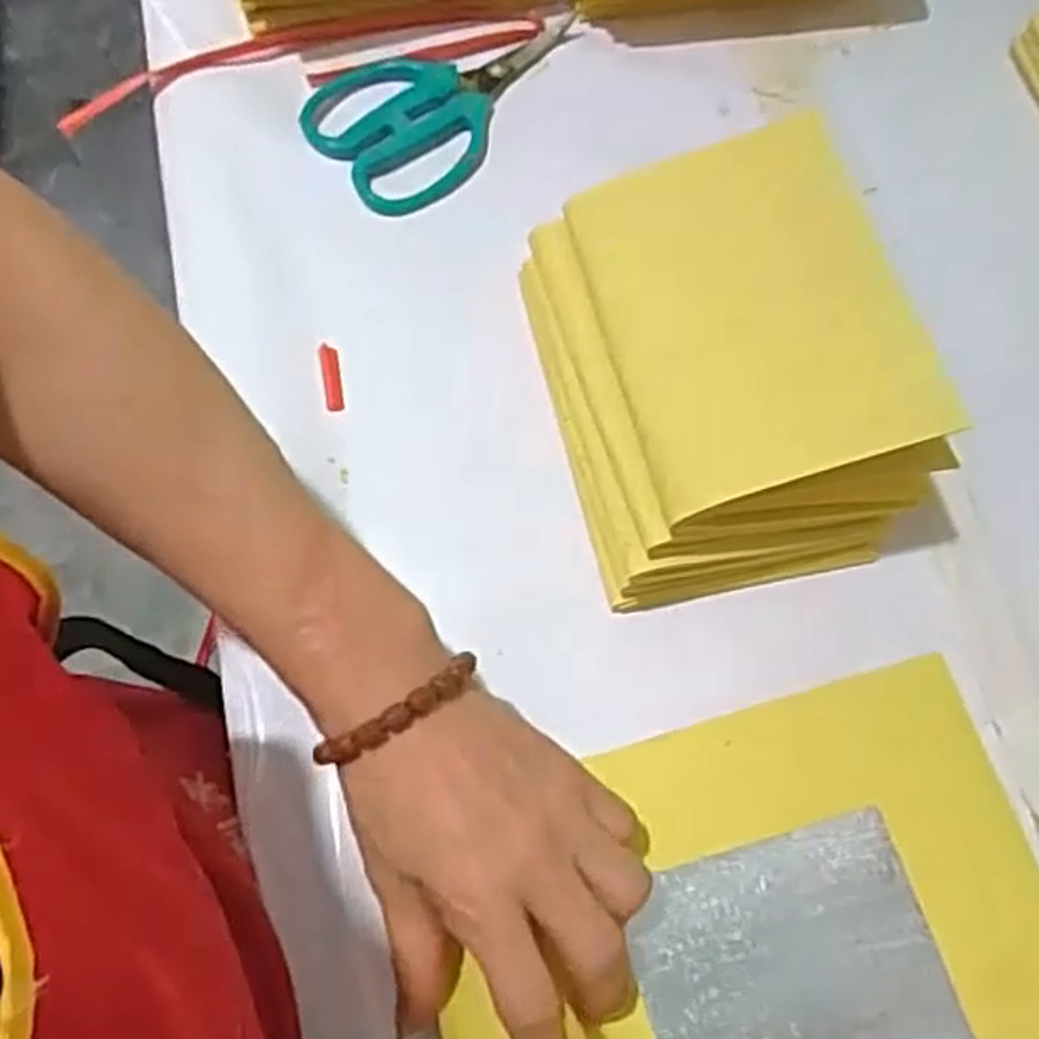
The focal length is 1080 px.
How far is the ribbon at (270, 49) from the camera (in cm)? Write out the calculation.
Edge pixels: (66, 113), (538, 19)
Physical size ≈ 24.2 cm
Size in pixels = √((538 - 66)² + (113 - 19)²) = 481 px
Depth = focal length × physical size / size in pixels = 1080 × 24.2 / 481 = 54.3 cm
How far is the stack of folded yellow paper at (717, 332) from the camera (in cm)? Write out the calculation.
Edge pixels: (674, 156), (822, 572)
Physical size ≈ 17.6 cm
Size in pixels = √((822 - 674)² + (572 - 156)²) = 442 px
Depth = focal length × physical size / size in pixels = 1080 × 17.6 / 442 = 43.0 cm
